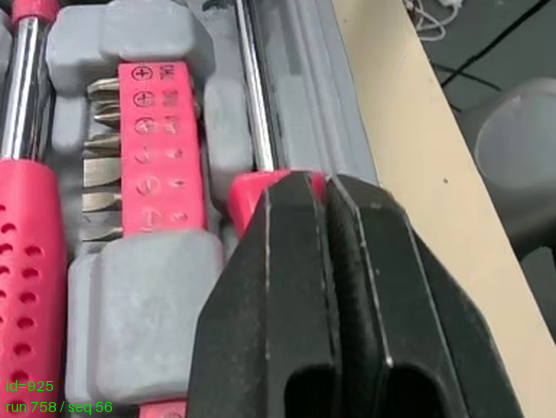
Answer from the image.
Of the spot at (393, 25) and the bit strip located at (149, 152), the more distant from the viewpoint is the spot at (393, 25).
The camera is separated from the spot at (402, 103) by 7 inches.
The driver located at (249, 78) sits 5 inches from the camera.
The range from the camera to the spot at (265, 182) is 4 inches.
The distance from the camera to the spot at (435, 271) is 3 inches.
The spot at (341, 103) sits 5 inches from the camera.
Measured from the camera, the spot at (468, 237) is 6 inches away.
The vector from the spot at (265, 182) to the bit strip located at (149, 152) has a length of 1 inch.
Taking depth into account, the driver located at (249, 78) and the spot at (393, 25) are 3 inches apart.
